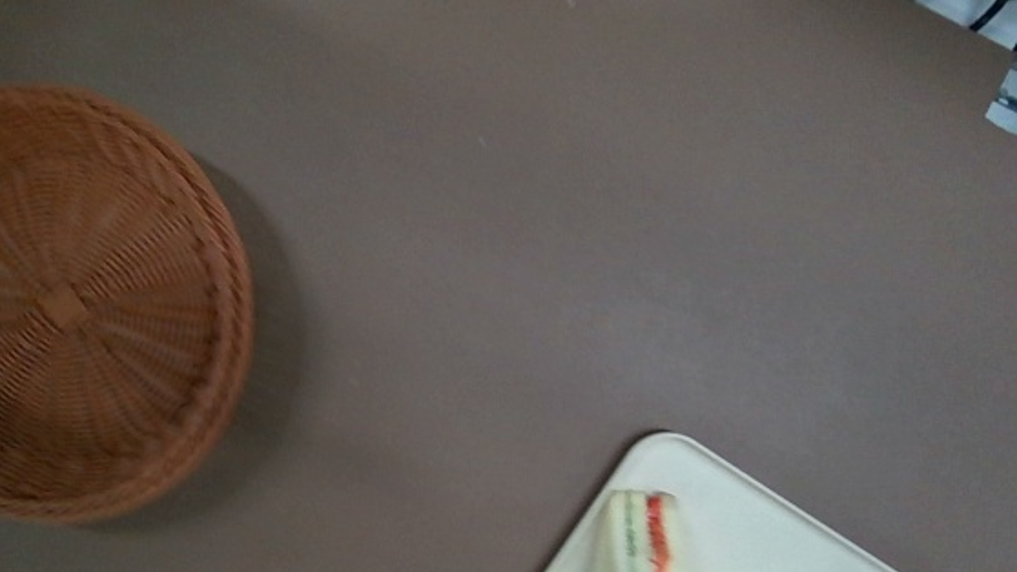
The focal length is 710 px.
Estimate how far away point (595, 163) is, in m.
0.505
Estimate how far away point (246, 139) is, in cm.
50.8
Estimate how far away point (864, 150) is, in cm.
49.9
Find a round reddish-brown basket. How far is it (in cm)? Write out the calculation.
Pixel: (51, 277)
Opposite edges: (51, 88), (51, 520)
Size in the image = 520 − 88 = 432 px
Real size ≈ 28.8 cm
Depth = focal length × real size / size in the image = 710 × 28.8 / 432 = 47.3 cm
